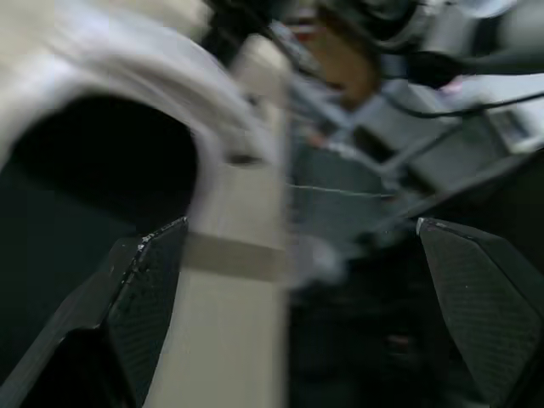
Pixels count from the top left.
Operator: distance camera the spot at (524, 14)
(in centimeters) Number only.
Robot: 28.9
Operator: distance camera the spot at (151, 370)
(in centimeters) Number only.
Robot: 7.5
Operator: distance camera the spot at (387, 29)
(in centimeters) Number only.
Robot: 31.8
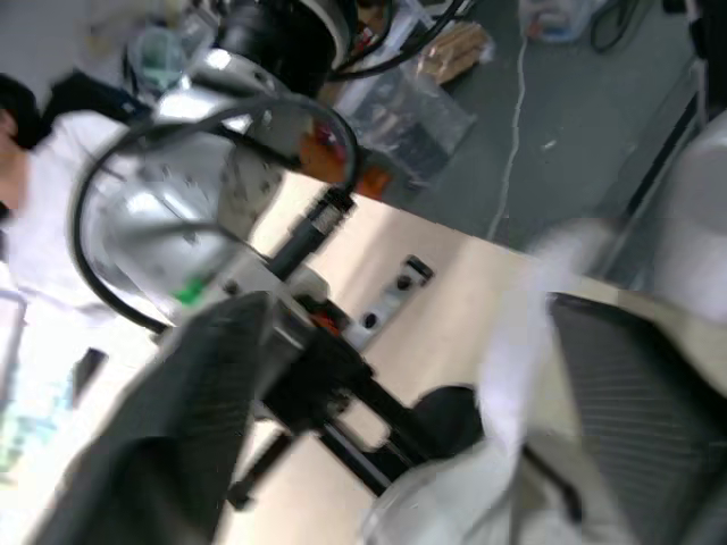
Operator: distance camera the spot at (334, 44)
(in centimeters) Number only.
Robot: 23.4
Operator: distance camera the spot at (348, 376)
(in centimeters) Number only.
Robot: 16.1
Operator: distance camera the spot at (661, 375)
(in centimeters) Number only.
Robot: 6.5
